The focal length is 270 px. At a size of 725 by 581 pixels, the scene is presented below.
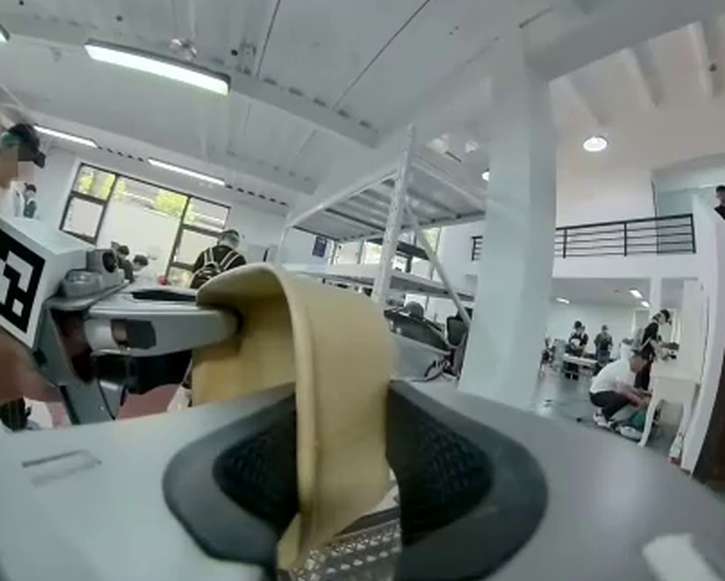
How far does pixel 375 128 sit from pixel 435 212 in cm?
137.2

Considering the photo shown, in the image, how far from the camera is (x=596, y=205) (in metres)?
4.30

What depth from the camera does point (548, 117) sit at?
0.99 meters

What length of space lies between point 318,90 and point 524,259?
2.03 meters

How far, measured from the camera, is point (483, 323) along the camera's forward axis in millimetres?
1020

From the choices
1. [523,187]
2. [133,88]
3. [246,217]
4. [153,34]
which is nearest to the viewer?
[523,187]

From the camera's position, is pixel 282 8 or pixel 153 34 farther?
pixel 153 34

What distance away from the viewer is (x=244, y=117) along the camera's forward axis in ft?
7.99

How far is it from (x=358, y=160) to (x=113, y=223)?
506.1 cm

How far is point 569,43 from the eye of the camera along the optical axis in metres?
0.75

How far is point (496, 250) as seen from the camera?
1.01 metres

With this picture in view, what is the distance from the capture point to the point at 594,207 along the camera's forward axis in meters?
4.33

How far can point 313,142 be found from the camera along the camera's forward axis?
2.79 m

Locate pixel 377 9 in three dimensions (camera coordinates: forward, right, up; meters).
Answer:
(1.035, 0.083, 1.545)

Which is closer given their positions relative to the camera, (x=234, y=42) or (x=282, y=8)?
(x=282, y=8)

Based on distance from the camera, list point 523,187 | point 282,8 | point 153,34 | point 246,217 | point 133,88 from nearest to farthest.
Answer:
point 523,187 → point 282,8 → point 153,34 → point 133,88 → point 246,217

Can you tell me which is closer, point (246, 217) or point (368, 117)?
point (368, 117)

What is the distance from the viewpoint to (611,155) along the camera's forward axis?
389.4 cm

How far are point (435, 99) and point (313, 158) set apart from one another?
202.5 centimetres

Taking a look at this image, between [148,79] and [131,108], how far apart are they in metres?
0.85

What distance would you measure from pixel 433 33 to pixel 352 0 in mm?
504

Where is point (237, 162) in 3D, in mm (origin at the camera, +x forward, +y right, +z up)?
(3482, -1845, 1838)

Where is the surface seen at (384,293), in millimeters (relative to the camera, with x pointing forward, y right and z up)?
(899, 74, -10)
